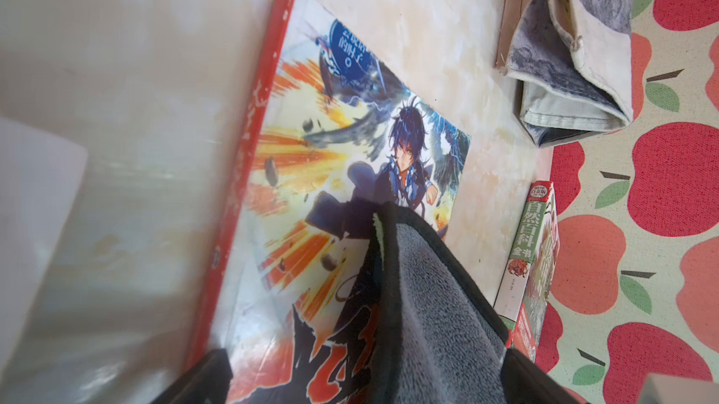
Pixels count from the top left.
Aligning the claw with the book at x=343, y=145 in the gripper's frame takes 1.0 cm left and 5.2 cm up.
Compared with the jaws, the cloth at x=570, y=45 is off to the right.
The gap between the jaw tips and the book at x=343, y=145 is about 8.1 cm.
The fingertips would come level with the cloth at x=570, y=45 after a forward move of 19.9 cm.
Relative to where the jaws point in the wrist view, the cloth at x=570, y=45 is 9.0 cm up.
